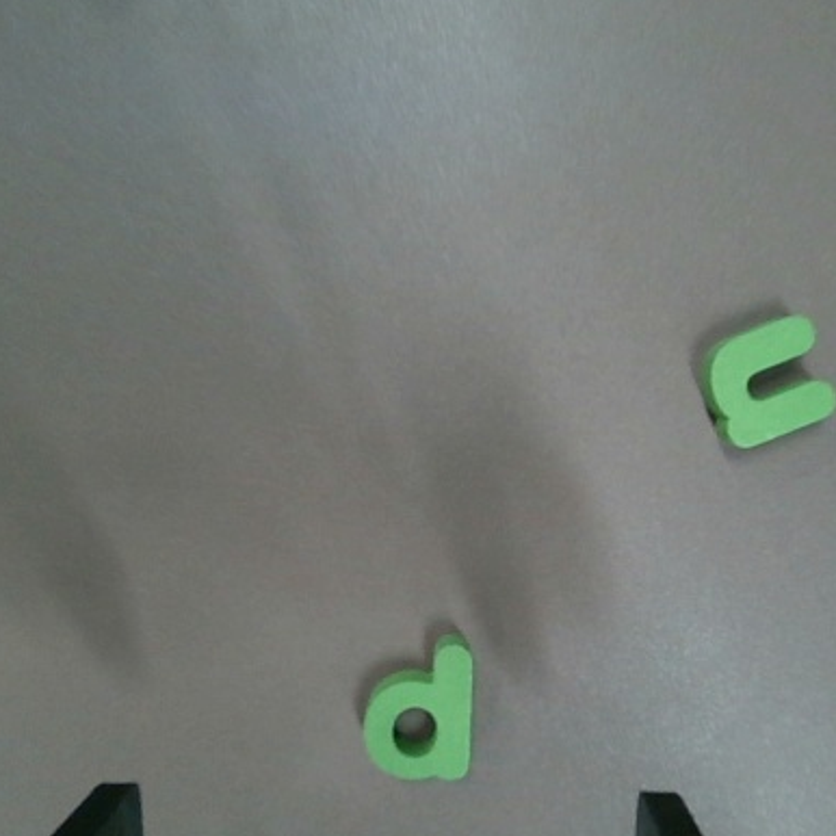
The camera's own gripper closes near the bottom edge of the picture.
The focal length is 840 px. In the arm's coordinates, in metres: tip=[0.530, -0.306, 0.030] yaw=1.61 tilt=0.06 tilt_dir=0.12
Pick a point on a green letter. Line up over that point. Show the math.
Green letter: at (440, 694)
Going straight down, the gripper lands at: (400, 755)
Error right in the picture: about 0.010 m
Error up in the picture: about 0.016 m
Picture right, in the arm's axes = (cos(yaw), sin(yaw)) = (cos(1.61), sin(1.61)) = (-0.039, 0.999)
Picture up, in the arm's axes = (-sin(yaw), cos(yaw)) = (-0.999, -0.039)
Move = error right * picture right + error up * picture up = 0.010 * (-0.039, 0.999) + 0.016 * (-0.999, -0.039) = (-0.016, 0.009) m
Goal = tip + move = (0.530, -0.306) + (-0.016, 0.009) = (0.514, -0.297) m
Length of the move = sqrt((-0.016)^2 + 0.009^2) = 0.018 m
Lined up before moving (within 0.02 m)? 0.018 < 0.02, so yes
